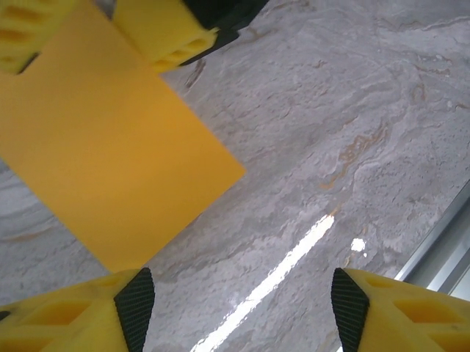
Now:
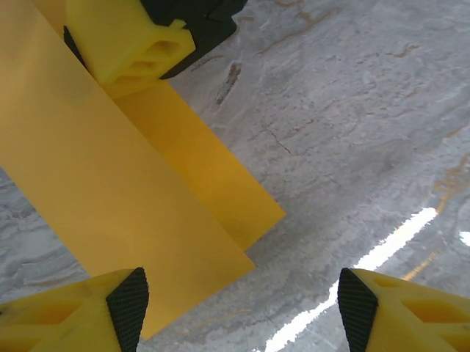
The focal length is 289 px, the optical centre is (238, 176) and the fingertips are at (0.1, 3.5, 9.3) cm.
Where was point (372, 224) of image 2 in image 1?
[302, 182]
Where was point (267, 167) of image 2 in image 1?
[226, 138]
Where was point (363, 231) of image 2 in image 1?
[296, 187]
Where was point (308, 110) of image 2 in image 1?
[256, 98]
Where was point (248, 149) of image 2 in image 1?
[211, 124]
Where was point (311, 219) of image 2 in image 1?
[259, 178]
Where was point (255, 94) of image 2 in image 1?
[217, 82]
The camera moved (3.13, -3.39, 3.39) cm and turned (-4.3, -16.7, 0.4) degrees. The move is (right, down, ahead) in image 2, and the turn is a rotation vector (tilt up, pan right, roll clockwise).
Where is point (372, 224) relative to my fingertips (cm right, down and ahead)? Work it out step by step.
Same point in image 1: (302, 182)
Lens distortion: small
With the camera's turn undone = (302, 182) rotated by (4.3, 16.7, -0.4) degrees = (400, 159)
Disparity in y = 159 - 224 = -65 px
Pixels from centre = 159 - 176 = -17 px
Depth = (focal length × move down - pixels from centre × move ahead) / disparity = (289 × (-3.39) - (-17) × 3.39) / (-65) = (-979.71 - (-57.63)) / (-65) = -922.08 / (-65) = 14.2 cm
Right of the camera = (x - centre x) × depth / focal length = (372 - 238) × 14.2 / 289 = 6.6 cm
Down from the camera = (y - centre y) × depth / focal length = (224 - 176) × 14.2 / 289 = 2.4 cm
From the fingertips = (right, down, depth) - fingertips = (6.6, 2.4, 14.2) - (0.1, 3.5, 9.3) = (6.5, -1.1, 4.9) cm
Between the fingers? no
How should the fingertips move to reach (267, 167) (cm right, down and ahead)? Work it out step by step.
Same point in image 1: (226, 138)
Lens distortion: small
With the camera's turn undone = (226, 138) rotated by (4.3, 16.7, -0.4) degrees = (312, 114)
Disparity in y = 114 - 167 = -53 px
Pixels from centre = 114 - 176 = -62 px
Depth = (focal length × move down - pixels from centre × move ahead) / disparity = (289 × (-3.39) - (-62) × 3.39) / (-53) = (-979.71 - (-210.18)) / (-53) = -769.53 / (-53) = 14.5 cm
Right of the camera = (x - centre x) × depth / focal length = (267 - 238) × 14.5 / 289 = 1.5 cm
Down from the camera = (y - centre y) × depth / focal length = (167 - 176) × 14.5 / 289 = -0.5 cm
From the fingertips = (right, down, depth) - fingertips = (1.5, -0.5, 14.5) - (0.1, 3.5, 9.3) = (1.4, -4.0, 5.2) cm
Between the fingers? no
